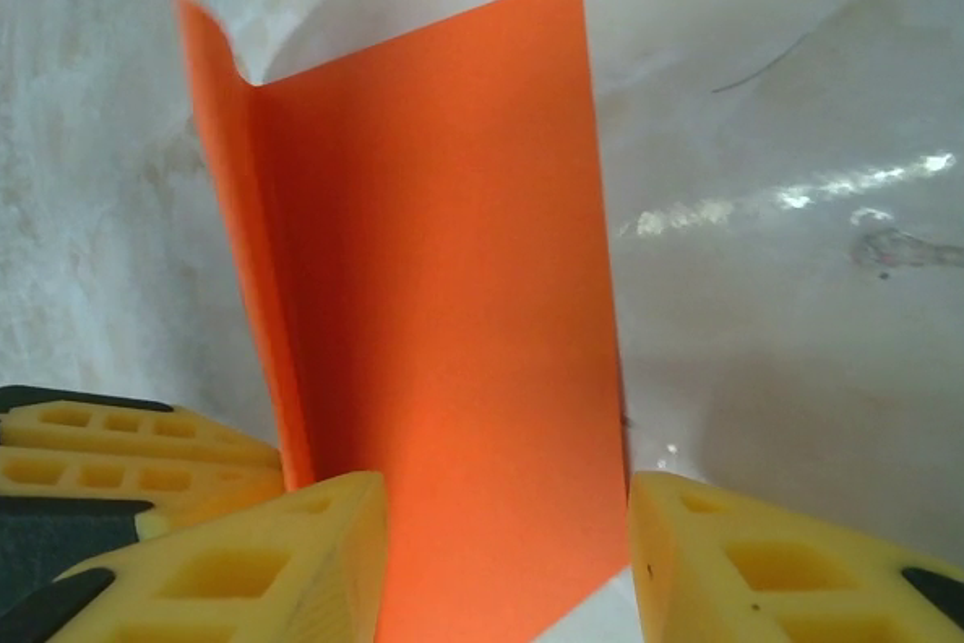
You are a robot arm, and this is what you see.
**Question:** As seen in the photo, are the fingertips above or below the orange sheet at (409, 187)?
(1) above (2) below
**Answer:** (2) below

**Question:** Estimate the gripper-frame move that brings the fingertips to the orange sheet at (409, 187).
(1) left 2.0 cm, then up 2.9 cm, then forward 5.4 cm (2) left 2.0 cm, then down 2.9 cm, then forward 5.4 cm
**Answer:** (1) left 2.0 cm, then up 2.9 cm, then forward 5.4 cm

